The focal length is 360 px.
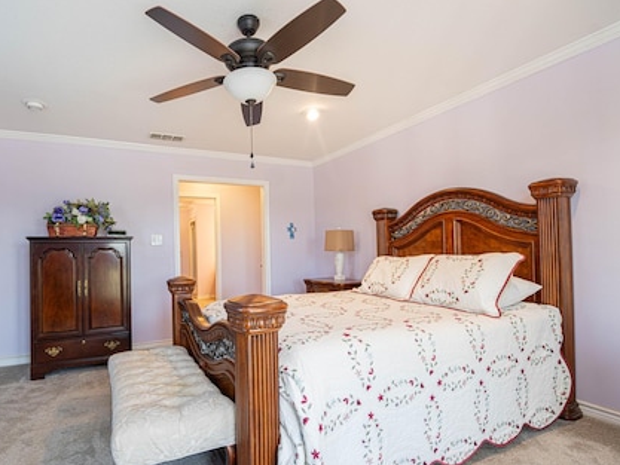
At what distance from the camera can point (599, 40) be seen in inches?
101

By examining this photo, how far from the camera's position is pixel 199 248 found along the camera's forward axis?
7622 millimetres

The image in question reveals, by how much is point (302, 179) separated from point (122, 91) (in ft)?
9.59

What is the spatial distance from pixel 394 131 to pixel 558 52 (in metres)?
1.47

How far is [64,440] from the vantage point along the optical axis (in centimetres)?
195

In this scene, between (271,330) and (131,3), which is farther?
(131,3)

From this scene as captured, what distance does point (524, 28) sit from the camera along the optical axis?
95.1 inches

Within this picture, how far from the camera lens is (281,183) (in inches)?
199

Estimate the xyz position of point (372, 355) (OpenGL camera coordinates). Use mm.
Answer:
(261, -561, -1662)

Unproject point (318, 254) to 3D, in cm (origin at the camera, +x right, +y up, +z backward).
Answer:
(7, -34, -523)

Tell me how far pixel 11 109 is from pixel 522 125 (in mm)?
4202

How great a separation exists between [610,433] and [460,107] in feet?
8.23

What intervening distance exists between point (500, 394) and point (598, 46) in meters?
2.24

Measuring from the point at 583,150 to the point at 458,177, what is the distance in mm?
864

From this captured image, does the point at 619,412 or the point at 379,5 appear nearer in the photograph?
the point at 379,5

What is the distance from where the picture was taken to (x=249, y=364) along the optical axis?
133 centimetres

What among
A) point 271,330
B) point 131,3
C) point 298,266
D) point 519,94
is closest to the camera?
point 271,330

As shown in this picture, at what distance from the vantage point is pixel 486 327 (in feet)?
6.98

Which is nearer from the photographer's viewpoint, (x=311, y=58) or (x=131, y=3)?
(x=131, y=3)

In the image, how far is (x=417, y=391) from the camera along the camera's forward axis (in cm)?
179

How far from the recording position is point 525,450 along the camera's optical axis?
214 cm

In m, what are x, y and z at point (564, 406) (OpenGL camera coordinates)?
(1.56, -1.11, -2.51)

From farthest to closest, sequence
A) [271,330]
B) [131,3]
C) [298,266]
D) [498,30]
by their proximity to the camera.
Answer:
[298,266] > [498,30] > [131,3] > [271,330]
